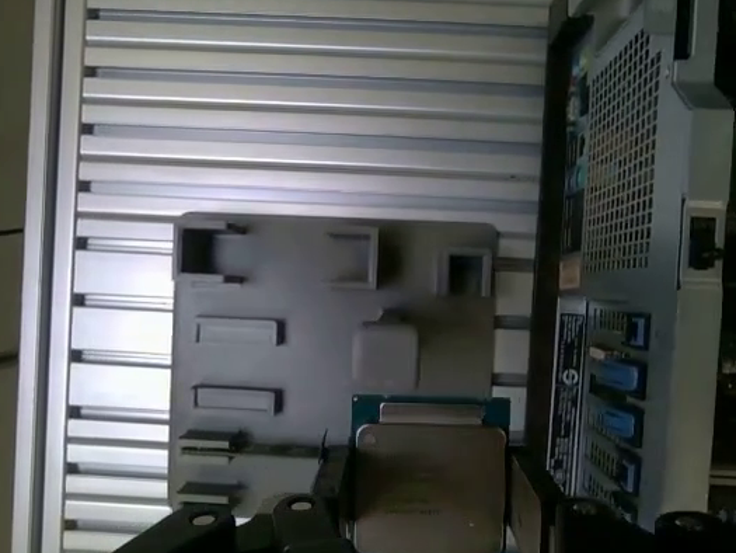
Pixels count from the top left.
* **which nearer point [541, 316] or point [653, 31]:** Point [653, 31]
* **measured distance point [697, 246] to point [698, 90]:** 6 cm
* **depth difference (point [719, 490] farther than point [698, 90]):** 13 cm
* **point [475, 134]-point [697, 246] closer to camera:** Point [697, 246]
* **point [167, 100] depth value:** 39 cm
